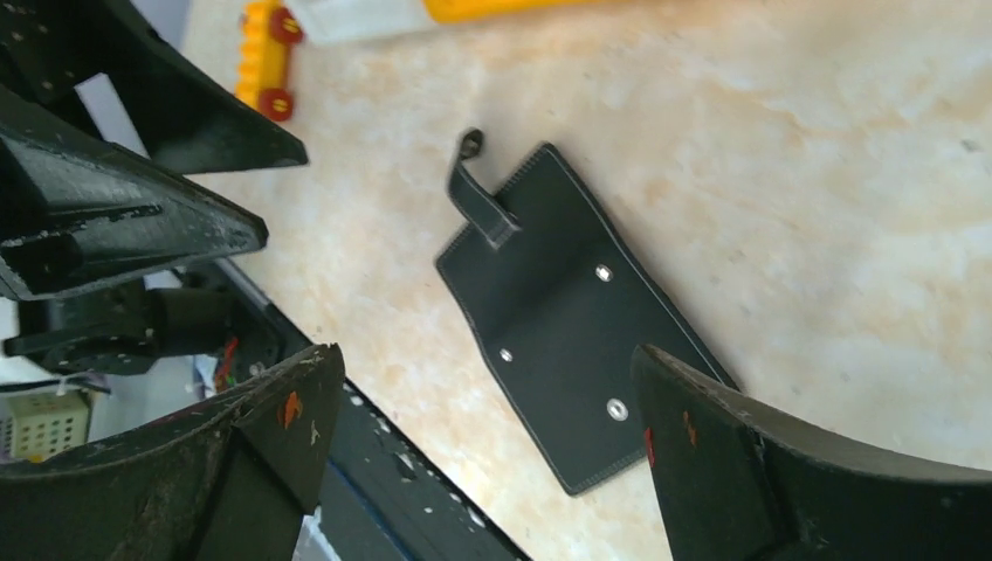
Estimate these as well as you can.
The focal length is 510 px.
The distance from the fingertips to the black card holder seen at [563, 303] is 115 mm.
